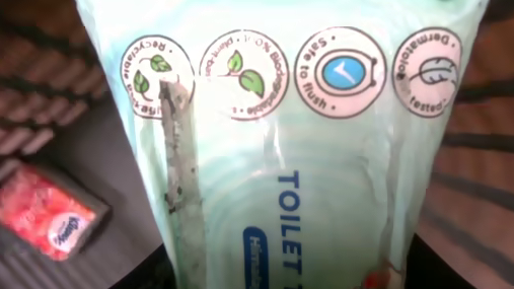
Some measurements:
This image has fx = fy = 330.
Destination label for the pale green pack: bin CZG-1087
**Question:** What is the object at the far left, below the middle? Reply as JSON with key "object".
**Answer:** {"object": "small red packet"}

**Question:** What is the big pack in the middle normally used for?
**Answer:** It holds toilet wipes, which are used for cleaning yourself after using the toilet.

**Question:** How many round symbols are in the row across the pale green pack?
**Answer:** There are four round symbols in the row.

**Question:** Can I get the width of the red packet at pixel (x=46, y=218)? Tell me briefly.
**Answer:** 7.5 centimetres

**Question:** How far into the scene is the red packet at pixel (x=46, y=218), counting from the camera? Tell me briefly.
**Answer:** Close to 26.1 centimetres.

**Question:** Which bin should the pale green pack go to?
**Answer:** Bin CZG-1087

